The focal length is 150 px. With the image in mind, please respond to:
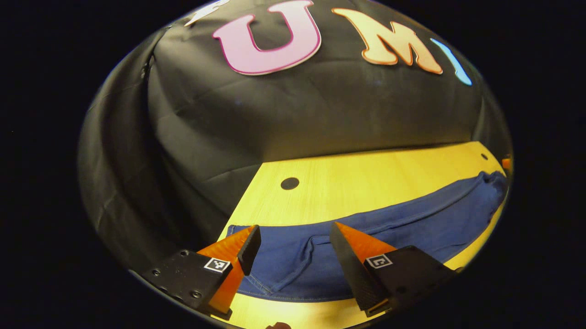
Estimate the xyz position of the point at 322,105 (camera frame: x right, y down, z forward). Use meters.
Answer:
(0.083, -0.208, 0.382)

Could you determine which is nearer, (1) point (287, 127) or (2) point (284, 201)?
(2) point (284, 201)

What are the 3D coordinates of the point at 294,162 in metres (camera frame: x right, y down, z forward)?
(0.003, -0.021, 0.490)

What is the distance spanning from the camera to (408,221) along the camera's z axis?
192mm

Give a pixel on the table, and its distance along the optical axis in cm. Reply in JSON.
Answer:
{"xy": [366, 174], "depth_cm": 34.9}

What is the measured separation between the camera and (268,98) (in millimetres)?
384

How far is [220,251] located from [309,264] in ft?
0.576

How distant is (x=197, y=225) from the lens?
59.3 cm

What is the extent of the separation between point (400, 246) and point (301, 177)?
1.034 feet

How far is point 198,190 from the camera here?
25.24 inches

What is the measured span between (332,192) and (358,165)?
5.26 inches

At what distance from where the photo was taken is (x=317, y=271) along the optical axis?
6.82 inches

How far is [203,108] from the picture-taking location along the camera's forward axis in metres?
0.415

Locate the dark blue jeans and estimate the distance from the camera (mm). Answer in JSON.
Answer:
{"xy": [388, 229], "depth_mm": 201}

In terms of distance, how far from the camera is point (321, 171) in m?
0.409

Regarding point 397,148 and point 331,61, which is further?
point 397,148

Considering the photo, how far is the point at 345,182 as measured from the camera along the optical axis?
0.346 m

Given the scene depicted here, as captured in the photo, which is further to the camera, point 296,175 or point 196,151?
point 196,151

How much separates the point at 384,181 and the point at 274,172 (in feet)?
1.066
